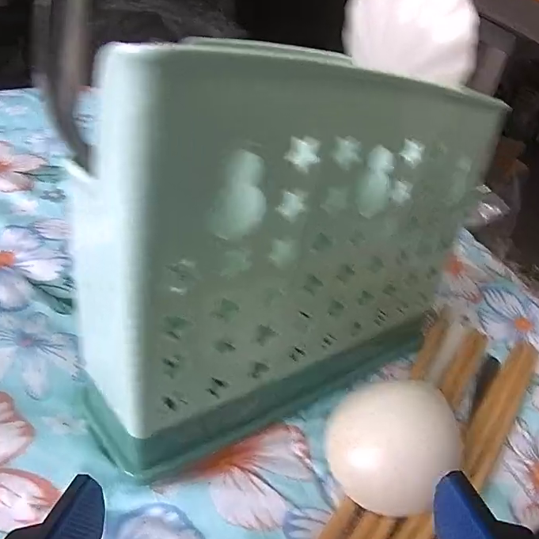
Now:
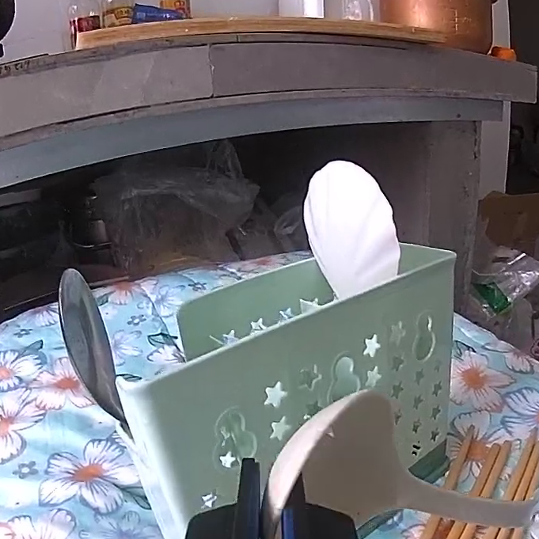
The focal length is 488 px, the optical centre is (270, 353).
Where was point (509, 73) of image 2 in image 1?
[534, 12]
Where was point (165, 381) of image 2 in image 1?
[182, 57]
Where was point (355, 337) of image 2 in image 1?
[401, 132]
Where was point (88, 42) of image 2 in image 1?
out of view
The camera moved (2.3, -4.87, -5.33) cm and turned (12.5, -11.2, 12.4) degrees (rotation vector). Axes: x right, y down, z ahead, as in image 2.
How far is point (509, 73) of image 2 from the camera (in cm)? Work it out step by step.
Match in image 1: (534, 12)
Lens distortion: too large to triangulate
Depth by eye ~ 61.8 cm
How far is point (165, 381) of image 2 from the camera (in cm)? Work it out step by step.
Match in image 1: (182, 57)
Lens distortion: too large to triangulate
Depth by eye ~ 16.1 cm
